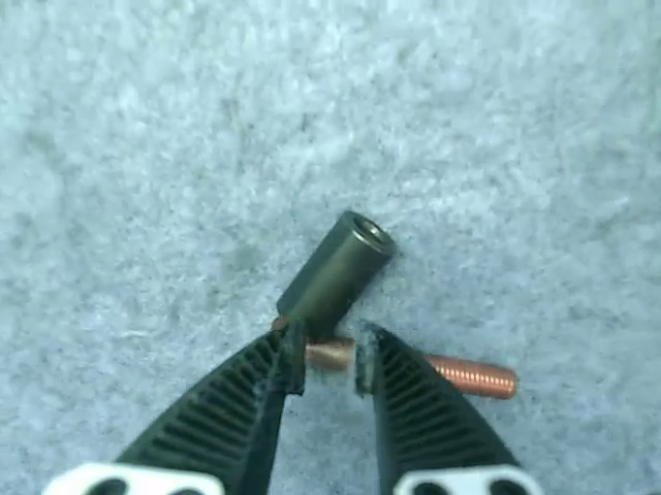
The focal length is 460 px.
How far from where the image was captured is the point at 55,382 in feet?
0.532

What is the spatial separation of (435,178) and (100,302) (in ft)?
0.364

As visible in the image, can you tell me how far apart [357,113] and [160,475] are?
92mm

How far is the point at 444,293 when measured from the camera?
5.40 inches

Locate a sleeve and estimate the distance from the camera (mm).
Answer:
[337,270], 122 mm

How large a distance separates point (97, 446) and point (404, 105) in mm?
160

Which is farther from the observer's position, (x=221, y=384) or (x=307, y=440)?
(x=307, y=440)

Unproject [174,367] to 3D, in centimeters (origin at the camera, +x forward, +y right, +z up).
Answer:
(15.5, -5.6, -4.0)

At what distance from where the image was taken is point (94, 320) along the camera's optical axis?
0.152 meters

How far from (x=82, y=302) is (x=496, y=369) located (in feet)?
0.430

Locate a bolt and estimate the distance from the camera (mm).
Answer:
[460,374], 138 mm

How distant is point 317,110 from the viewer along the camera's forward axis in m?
0.122

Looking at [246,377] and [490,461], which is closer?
[490,461]

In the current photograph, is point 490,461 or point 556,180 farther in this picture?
point 556,180

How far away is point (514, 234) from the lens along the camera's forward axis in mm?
129

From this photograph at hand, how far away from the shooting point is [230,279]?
0.466 feet

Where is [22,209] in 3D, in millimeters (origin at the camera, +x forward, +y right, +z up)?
(141, -96, 12)

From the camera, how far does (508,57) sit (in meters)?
0.114

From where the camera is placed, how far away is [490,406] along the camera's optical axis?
149 millimetres
